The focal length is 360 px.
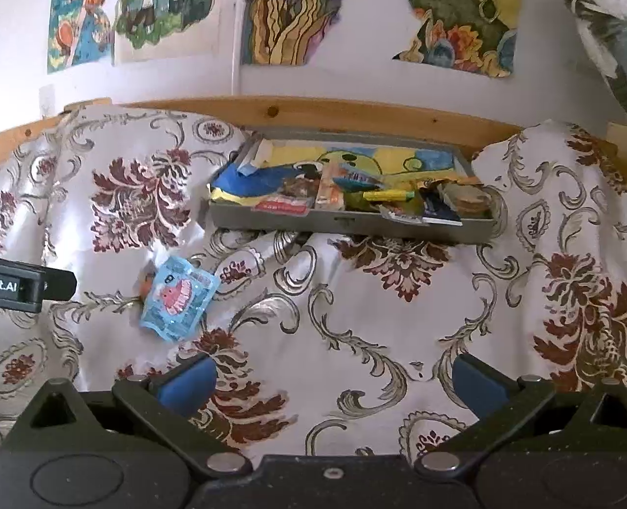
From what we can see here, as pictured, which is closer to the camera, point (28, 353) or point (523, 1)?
point (28, 353)

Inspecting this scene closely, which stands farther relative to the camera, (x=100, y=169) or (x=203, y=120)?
(x=203, y=120)

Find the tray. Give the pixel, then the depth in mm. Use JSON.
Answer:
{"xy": [281, 221], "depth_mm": 432}

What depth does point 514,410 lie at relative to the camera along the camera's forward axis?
68 mm

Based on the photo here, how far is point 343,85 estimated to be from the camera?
634 millimetres

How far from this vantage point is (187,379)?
0.344 ft

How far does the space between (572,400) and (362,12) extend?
2.287 ft

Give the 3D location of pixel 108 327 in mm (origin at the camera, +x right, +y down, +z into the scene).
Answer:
(-205, 70, 319)

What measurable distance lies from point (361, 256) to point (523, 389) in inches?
12.92

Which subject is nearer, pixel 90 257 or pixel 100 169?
pixel 90 257

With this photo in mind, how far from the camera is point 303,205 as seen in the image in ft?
1.367

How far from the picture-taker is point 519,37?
21.05 inches

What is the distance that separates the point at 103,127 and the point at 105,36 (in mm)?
364

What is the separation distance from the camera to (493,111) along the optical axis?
0.610 meters

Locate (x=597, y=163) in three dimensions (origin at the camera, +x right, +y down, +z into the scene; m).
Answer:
(0.385, -0.130, 0.377)

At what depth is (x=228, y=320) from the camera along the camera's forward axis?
35.4cm

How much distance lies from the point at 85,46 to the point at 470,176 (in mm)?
872

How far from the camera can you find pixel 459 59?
1.901 ft

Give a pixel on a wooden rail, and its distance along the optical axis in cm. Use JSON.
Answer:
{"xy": [379, 111], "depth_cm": 58.6}
